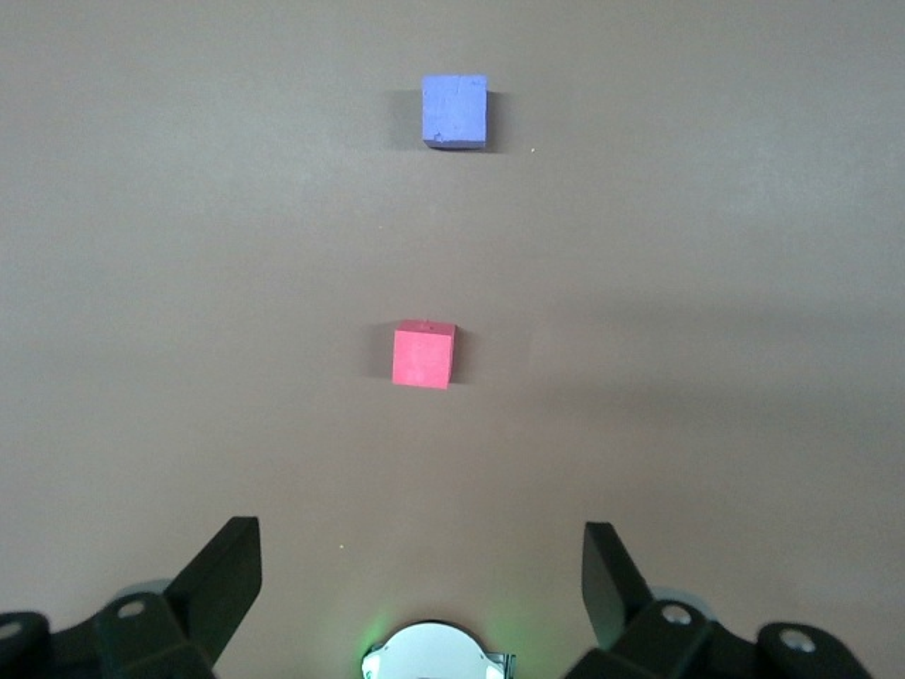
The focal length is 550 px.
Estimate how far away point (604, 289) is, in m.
0.610
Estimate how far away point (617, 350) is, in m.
0.625
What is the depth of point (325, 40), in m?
0.564
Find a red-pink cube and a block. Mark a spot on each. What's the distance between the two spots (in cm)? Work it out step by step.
Red-pink cube: at (422, 347), depth: about 57.7 cm
Block: at (454, 99), depth: about 51.9 cm
Gap across the image: about 23.8 cm
Depth gap = 57.7 - 51.9 = 5.8 cm
Straight-line distance = sqrt(gap across the image^2 + depth gap^2) = sqrt(23.8^2 + 5.8^2) = 24.5 cm
